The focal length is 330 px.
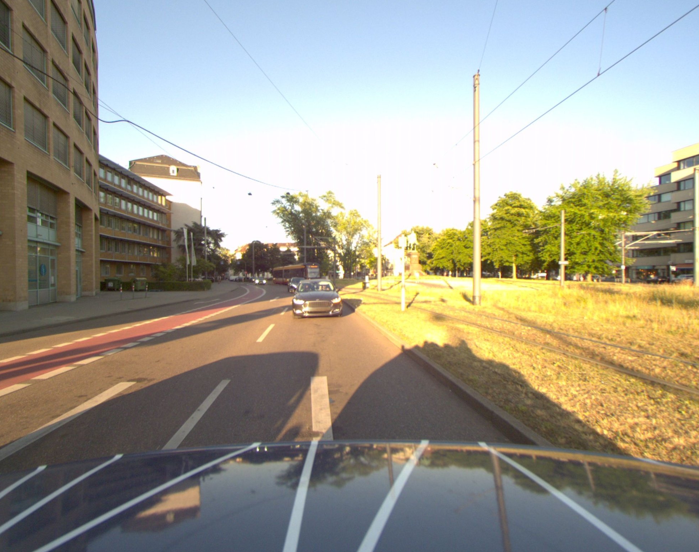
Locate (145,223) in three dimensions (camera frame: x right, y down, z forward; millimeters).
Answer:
(-31879, -8199, 47513)

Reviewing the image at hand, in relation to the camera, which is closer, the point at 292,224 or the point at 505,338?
the point at 505,338

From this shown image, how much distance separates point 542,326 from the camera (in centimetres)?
1097

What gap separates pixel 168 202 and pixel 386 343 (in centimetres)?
6217

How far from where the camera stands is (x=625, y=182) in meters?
48.8

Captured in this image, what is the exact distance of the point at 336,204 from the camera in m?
71.9

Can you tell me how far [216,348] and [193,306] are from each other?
43.3 ft

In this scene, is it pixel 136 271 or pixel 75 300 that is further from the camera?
pixel 136 271

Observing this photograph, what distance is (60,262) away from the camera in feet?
59.6

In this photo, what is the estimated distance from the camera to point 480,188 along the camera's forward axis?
16641mm

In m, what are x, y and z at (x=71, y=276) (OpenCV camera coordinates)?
(-17.43, 0.05, 18.52)

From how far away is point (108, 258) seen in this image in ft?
127

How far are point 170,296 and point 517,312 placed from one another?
24.3 m

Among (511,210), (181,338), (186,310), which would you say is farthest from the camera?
(511,210)

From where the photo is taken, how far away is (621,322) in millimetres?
11155

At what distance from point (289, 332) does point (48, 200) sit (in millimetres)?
18395

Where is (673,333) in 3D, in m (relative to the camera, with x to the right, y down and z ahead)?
(8.27, 1.50, 9.43)

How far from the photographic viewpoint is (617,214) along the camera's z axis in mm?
50108

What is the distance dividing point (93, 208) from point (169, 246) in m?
31.2

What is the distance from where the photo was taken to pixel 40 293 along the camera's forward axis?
53.7 ft

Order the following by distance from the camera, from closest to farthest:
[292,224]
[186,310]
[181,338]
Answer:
[181,338]
[186,310]
[292,224]

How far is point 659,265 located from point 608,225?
150 ft

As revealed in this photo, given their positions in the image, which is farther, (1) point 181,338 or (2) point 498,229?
(2) point 498,229
